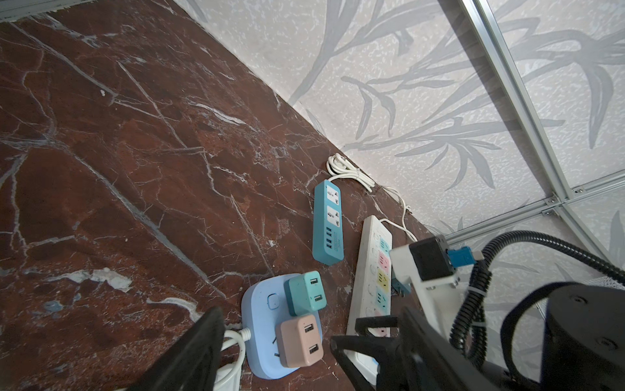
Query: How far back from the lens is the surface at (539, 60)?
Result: 48.1 cm
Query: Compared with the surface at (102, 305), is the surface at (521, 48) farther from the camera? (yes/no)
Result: Yes
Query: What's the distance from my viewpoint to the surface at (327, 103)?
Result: 59.5 cm
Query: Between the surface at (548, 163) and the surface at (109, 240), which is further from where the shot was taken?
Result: The surface at (548, 163)
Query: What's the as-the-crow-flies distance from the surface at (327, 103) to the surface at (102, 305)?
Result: 56.4 cm
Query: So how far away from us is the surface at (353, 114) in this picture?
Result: 61.2 cm
